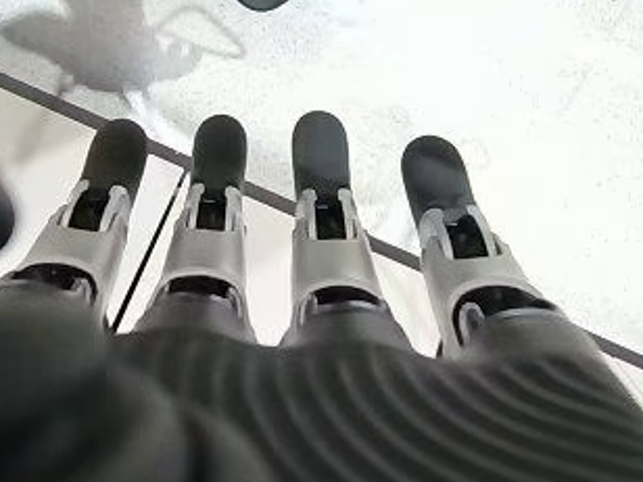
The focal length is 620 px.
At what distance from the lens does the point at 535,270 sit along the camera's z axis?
68.4cm

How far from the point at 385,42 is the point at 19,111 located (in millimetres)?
333

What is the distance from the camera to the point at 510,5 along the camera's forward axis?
0.578m

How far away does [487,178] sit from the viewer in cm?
64.2

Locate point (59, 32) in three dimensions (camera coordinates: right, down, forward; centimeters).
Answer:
(-24.5, -19.6, 54.0)

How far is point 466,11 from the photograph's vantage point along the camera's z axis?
57.6cm

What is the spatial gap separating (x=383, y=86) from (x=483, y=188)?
14.4cm

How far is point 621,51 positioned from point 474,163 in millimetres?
162

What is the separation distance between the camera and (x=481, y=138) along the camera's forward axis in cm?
62.5

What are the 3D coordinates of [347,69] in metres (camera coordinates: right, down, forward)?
(0.026, -0.162, 0.585)

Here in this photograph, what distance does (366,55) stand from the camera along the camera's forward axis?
58.2 cm

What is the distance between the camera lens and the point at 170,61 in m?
0.562

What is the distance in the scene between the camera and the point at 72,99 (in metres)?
0.563

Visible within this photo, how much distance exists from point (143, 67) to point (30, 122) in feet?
0.511

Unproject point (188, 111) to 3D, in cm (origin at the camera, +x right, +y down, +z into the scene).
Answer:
(-12.6, -12.4, 58.0)

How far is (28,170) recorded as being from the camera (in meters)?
0.375
